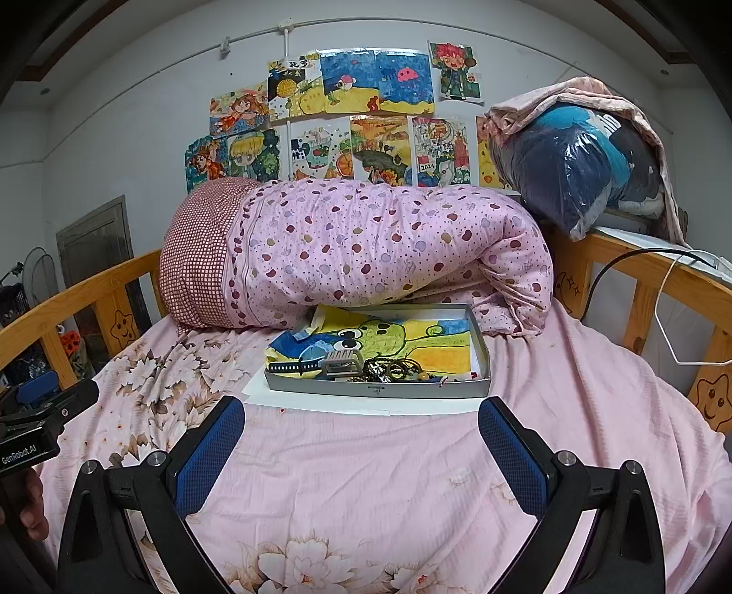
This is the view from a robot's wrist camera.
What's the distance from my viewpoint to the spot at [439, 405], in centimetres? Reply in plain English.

The depth of the spot at [439, 405] is 37.2 centimetres.

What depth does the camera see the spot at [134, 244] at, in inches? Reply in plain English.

In this image, the depth of the spot at [134, 244] is roughly 45.5 inches.

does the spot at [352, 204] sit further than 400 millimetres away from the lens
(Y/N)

Y.

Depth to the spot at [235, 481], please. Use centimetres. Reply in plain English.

Measured from the camera, the spot at [235, 481] is 26.5 centimetres away.

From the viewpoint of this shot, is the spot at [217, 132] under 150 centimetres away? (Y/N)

Y.

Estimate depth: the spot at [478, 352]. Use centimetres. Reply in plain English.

The spot at [478, 352] lies at roughly 45.0 centimetres from the camera.

